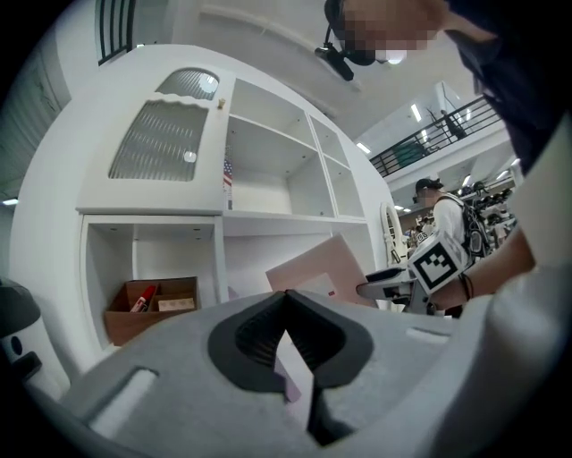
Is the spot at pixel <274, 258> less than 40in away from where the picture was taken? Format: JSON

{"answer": true}

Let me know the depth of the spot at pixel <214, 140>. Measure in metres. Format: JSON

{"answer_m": 0.263}

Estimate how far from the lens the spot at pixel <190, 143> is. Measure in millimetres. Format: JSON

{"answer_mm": 231}

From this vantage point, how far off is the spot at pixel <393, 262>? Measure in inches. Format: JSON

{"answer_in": 48.7}

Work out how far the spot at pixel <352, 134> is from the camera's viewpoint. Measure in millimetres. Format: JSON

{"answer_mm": 3709}

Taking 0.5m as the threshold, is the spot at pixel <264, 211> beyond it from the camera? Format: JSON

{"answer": true}

